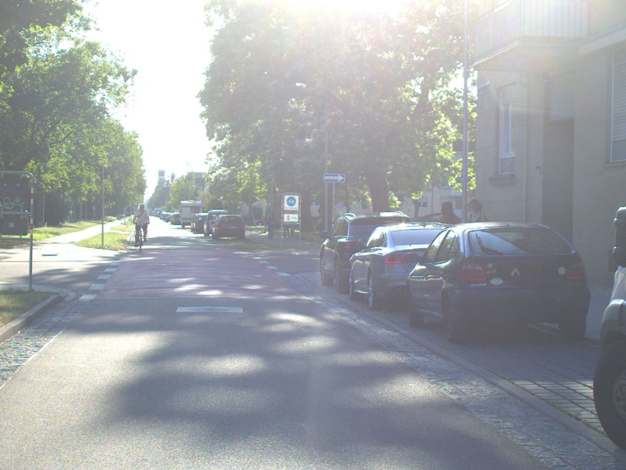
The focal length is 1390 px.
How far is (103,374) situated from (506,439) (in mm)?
4454

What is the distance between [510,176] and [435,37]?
2236 centimetres

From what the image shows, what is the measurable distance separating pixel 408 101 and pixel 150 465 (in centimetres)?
5745

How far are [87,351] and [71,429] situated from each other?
5274mm

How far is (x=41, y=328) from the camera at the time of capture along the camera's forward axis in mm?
17849

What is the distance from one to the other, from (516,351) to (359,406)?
5.17m

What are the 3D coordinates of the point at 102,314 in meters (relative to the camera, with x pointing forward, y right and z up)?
(19.98, -3.03, -1.13)

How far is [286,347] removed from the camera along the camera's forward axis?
50.3 feet

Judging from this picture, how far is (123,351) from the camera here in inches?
577

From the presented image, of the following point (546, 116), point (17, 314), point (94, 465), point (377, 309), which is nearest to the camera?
point (94, 465)

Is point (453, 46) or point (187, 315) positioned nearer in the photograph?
point (187, 315)

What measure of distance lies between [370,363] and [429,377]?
1.08 m

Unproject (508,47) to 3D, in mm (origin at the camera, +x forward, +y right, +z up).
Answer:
(28844, 4035, 3851)

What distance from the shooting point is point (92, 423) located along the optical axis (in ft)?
32.0

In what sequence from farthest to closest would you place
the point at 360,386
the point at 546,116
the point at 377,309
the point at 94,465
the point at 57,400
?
the point at 546,116 > the point at 377,309 > the point at 360,386 > the point at 57,400 > the point at 94,465

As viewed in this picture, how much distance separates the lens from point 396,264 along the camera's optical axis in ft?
68.7

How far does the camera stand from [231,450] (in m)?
8.64

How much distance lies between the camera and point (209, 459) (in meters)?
8.46

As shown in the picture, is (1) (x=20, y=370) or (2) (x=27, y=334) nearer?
(1) (x=20, y=370)

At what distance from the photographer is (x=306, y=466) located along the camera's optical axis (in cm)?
820

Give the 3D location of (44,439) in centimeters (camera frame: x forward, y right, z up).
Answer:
(907, -175, -133)

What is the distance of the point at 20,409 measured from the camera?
10.4 metres
